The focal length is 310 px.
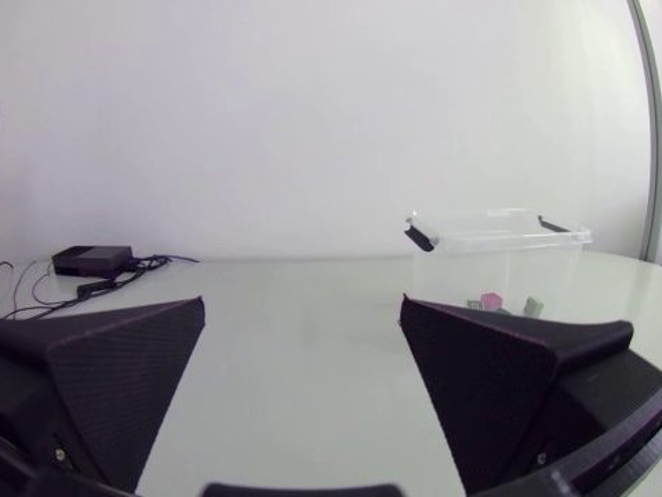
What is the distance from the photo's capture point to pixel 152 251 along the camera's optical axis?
79.7 centimetres

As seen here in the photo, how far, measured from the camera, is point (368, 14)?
64.0 centimetres

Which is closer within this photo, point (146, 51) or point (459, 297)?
point (459, 297)

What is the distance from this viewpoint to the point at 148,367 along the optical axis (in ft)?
0.22

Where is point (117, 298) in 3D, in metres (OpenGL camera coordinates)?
(-0.454, -0.118, -0.555)

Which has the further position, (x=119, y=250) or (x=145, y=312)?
(x=119, y=250)

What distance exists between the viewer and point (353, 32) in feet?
2.15

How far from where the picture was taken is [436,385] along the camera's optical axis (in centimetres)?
8.4

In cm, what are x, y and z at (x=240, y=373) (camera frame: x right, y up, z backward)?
(-11.7, -17.0, -38.4)

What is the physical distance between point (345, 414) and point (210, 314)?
32.8 cm

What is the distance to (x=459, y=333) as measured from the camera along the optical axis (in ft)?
0.24

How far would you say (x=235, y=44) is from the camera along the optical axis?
646mm

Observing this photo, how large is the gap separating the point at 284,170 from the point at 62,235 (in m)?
0.80

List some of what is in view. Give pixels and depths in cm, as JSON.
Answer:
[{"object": "container", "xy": [501, 249], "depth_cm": 34.2}]

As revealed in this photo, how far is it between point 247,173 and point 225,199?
0.09 meters

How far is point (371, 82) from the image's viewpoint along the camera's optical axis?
699 mm

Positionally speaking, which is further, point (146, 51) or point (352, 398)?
point (146, 51)

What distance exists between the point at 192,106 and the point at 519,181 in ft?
3.09
